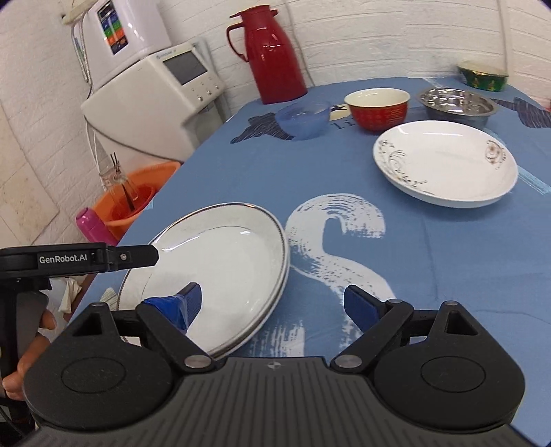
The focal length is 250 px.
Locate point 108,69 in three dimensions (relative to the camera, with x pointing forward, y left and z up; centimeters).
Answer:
(57.4, 52.9, 49.1)

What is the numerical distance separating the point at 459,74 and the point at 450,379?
87.9 cm

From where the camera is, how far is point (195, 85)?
647 mm

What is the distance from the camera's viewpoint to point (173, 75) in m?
0.582

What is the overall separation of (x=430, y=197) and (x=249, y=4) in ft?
2.516

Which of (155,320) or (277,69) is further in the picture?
(277,69)

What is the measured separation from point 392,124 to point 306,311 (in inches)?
12.07

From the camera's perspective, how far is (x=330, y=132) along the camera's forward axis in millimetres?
424

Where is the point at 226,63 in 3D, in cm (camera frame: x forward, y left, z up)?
(72.5, 16.3, 53.6)

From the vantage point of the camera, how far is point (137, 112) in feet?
2.135

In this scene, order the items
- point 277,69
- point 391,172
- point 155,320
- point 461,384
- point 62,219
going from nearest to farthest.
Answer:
point 461,384
point 155,320
point 391,172
point 277,69
point 62,219

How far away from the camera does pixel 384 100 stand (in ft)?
1.274

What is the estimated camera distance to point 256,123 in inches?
22.28

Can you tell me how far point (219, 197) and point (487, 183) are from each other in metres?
0.357

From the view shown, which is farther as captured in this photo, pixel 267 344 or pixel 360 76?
pixel 360 76

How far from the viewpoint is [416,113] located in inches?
15.64

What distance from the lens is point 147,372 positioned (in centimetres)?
4.7

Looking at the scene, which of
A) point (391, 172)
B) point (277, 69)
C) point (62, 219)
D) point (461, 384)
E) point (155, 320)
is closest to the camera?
point (461, 384)

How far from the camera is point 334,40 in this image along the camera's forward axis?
0.601 metres

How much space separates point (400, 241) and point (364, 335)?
0.566 feet

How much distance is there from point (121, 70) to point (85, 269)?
2.472 feet

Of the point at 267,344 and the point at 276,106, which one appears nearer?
the point at 267,344

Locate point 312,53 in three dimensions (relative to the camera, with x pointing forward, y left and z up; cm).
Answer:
(64.9, -11.3, 51.7)
